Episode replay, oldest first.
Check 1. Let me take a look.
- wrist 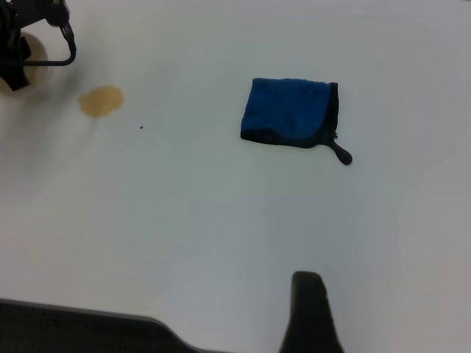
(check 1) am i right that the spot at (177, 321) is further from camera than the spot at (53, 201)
No.
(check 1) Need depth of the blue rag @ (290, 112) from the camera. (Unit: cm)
About 59.5cm.
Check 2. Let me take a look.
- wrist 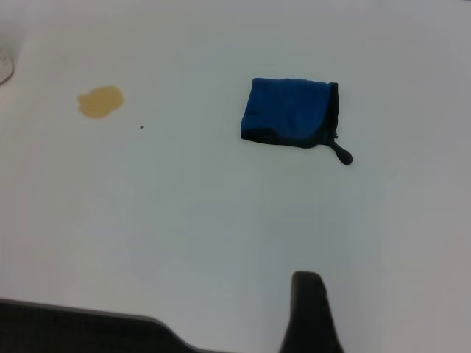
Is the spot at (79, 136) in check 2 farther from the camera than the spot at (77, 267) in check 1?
Yes.
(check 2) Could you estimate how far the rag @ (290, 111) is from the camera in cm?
About 59.7cm.
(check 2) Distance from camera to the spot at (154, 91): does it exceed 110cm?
No.
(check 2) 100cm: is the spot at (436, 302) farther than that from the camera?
No.
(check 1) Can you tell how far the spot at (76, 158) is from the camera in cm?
About 57.2cm.
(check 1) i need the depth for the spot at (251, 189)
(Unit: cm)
About 54.6cm.
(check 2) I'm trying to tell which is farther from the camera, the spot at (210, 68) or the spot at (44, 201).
The spot at (210, 68).
